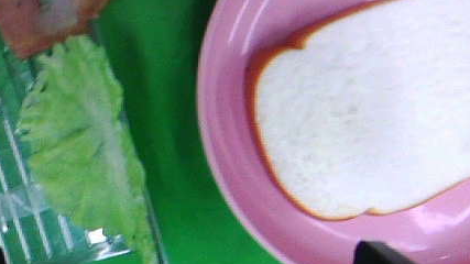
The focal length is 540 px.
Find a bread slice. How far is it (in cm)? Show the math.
Location: (390, 102)
Edges: (359, 7), (421, 202)
Size in the image = √((421 - 359)² + (202 - 7)²) = 205 px
Physical size ≈ 10.0 cm
Depth = focal length × physical size / size in the image = 540 × 10.0 / 205 = 26.3 cm
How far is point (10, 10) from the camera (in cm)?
26.6
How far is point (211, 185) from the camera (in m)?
0.287
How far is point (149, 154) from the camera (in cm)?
28.2
